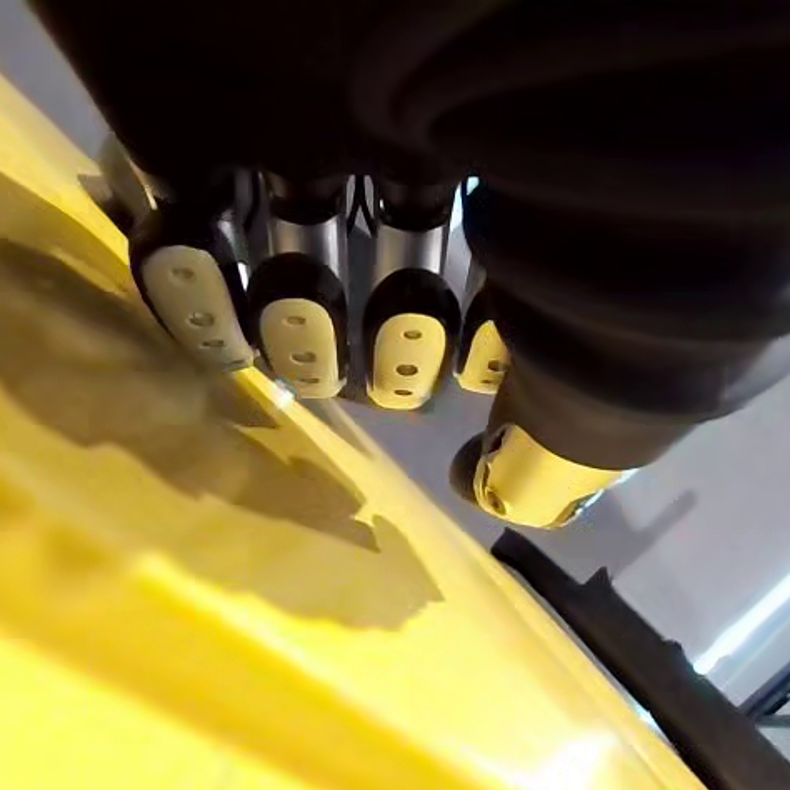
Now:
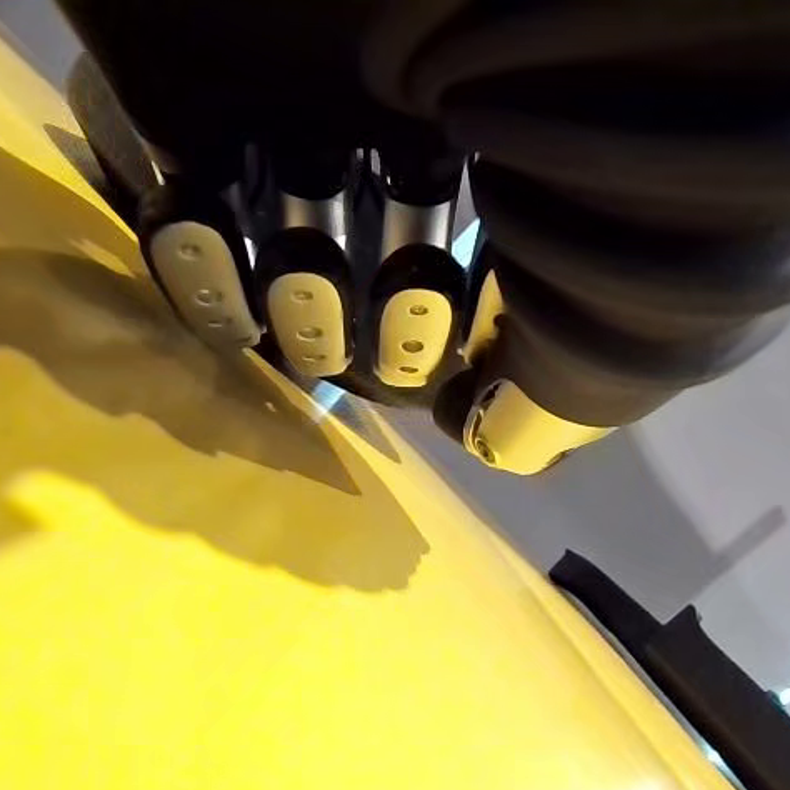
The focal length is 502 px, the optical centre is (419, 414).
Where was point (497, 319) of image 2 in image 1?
moved
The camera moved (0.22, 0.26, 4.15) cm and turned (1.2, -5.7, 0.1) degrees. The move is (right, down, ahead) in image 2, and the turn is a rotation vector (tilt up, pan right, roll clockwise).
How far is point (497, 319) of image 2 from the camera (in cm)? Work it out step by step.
In image 1: it moved, so can't triangulate
Estimated depth ≈ 9.4 cm
